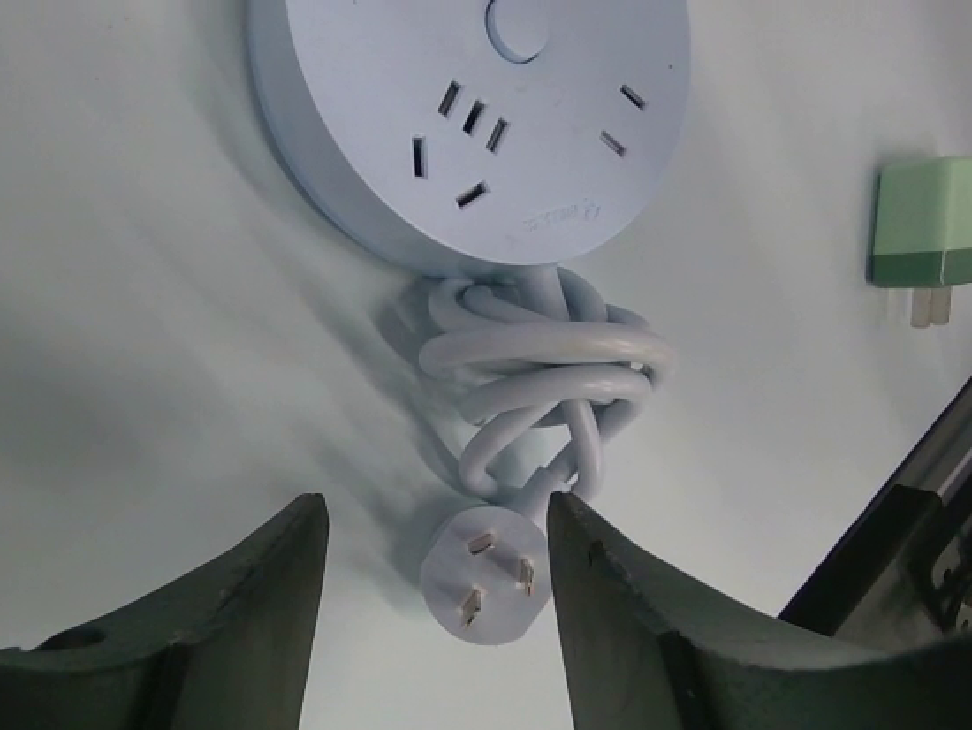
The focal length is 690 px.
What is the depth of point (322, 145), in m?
0.135
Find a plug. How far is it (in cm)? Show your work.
Position in the image: (485, 570)
Endpoints: (486, 506), (486, 644)
Size in the image = 644 - 506 = 138 px
Physical size: about 3.5 cm
Depth = focal length * physical size / size in the image = 690 * 3.5 / 138 = 17.5 cm
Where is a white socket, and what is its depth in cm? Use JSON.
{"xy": [478, 136], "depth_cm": 14.3}
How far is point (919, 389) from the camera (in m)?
0.293
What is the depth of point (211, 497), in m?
0.162
